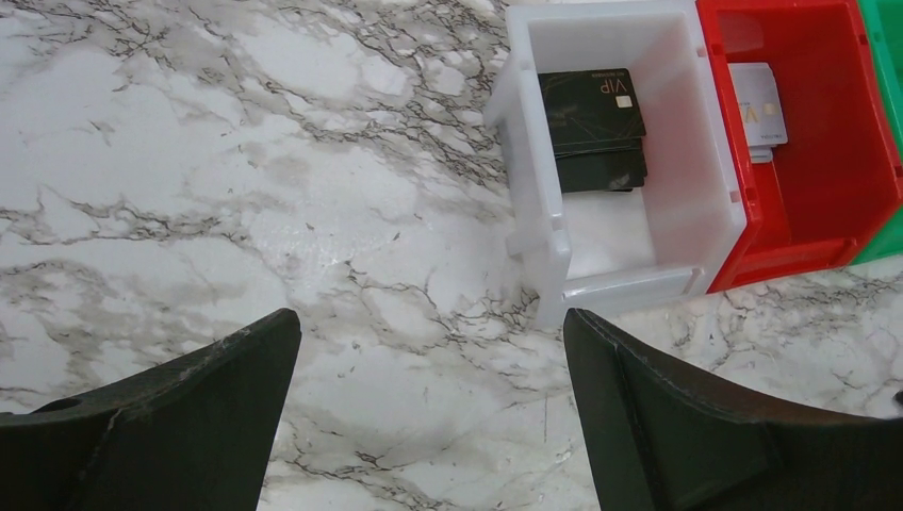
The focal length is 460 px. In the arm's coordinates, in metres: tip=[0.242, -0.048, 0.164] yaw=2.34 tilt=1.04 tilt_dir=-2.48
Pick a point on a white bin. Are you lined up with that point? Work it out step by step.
White bin: pixel (622, 252)
Going straight down, the gripper lands at: (401, 326)
Offset right in the picture ≈ 0.156 m
Offset up in the picture ≈ 0.052 m
Picture right, in the arm's axes = (cos(yaw), sin(yaw)) = (cos(2.34), sin(2.34)) = (-0.696, 0.718)
Picture up, in the arm's axes = (-sin(yaw), cos(yaw)) = (-0.718, -0.696)
Move = offset right × picture right + offset up × picture up = 0.156 × (-0.696, 0.718) + 0.052 × (-0.718, -0.696) = (-0.146, 0.076) m
Target = tip + move = (0.242, -0.048) + (-0.146, 0.076) = (0.096, 0.028) m
Distance to move = √((-0.146)² + 0.076²) = 0.165 m
Lined up (within 0.02 m)? 0.165 ≥ 0.02, so no
